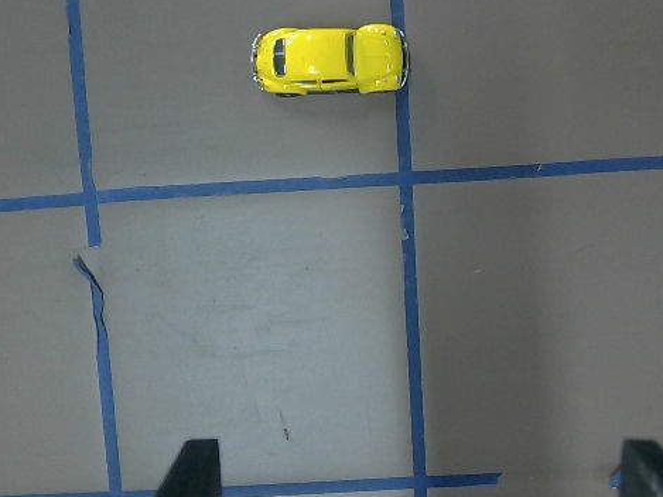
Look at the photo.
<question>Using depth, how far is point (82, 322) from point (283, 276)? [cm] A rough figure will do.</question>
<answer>16 cm</answer>
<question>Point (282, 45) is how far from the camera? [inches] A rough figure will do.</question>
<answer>18 in</answer>
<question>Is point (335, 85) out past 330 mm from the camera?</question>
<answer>Yes</answer>
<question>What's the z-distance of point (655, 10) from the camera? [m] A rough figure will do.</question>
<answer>0.46 m</answer>
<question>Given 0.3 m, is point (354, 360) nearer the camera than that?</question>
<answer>No</answer>
